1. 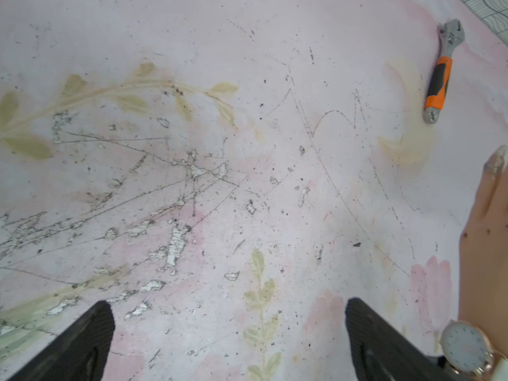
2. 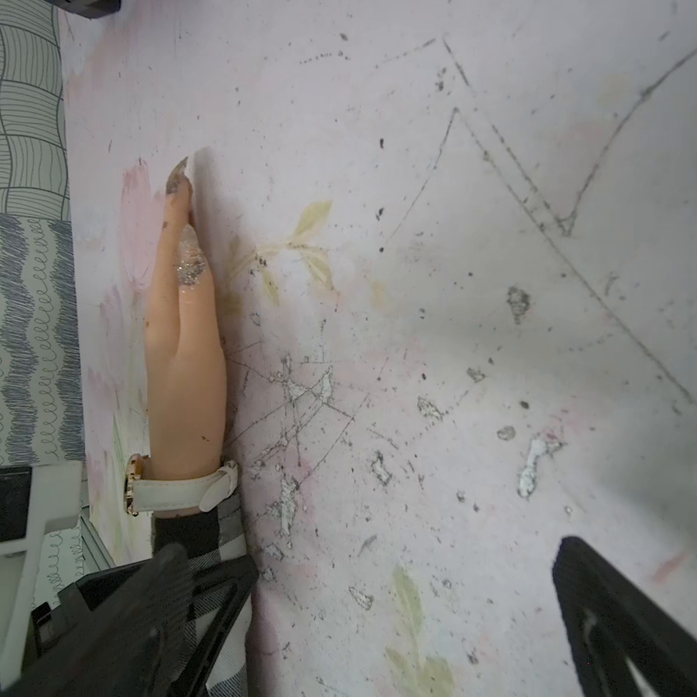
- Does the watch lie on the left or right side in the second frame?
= left
